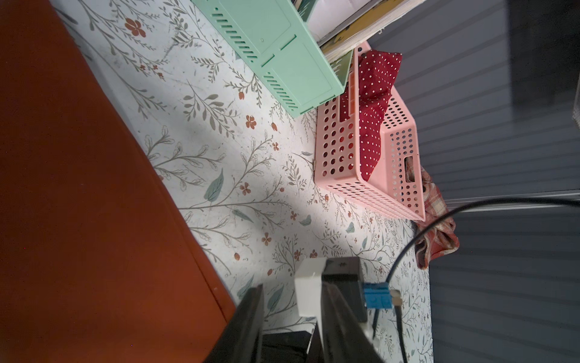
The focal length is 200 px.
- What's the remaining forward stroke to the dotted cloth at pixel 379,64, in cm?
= 34.8
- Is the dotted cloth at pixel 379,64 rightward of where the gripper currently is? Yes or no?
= yes
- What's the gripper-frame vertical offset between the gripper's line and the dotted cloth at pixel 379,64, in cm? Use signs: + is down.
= -9.7
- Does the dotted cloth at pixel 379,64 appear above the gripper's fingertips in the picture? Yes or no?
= yes
